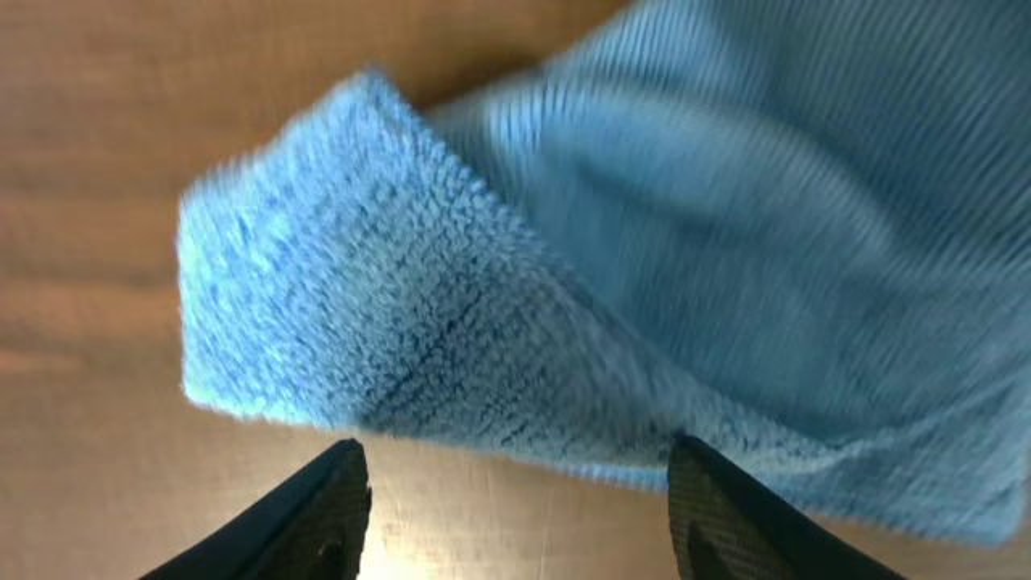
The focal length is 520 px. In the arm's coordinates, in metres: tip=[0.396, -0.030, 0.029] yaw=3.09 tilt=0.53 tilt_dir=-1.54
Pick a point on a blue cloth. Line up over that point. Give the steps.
Blue cloth: at (688, 239)
Spot straight below the gripper: (515, 450)
Offset right in the image ≈ 0.041 m
Offset up in the image ≈ 0.049 m
Image right, in the arm's axes = (cos(yaw), sin(yaw)) = (cos(3.09), sin(3.09)) = (-0.999, 0.052)
Image up, in the arm's axes = (-sin(yaw), cos(yaw)) = (-0.052, -0.999)
Move = offset right · image right + offset up · image up = 0.041 · (-0.999, 0.052) + 0.049 · (-0.052, -0.999) = (-0.044, -0.047) m
Target = tip + move = (0.396, -0.030) + (-0.044, -0.047) = (0.352, -0.077) m
Length of the move = √((-0.044)² + (-0.047)²) = 0.064 m
Lined up to begin with (within 0.02 m)? 0.064 ≥ 0.02, so no
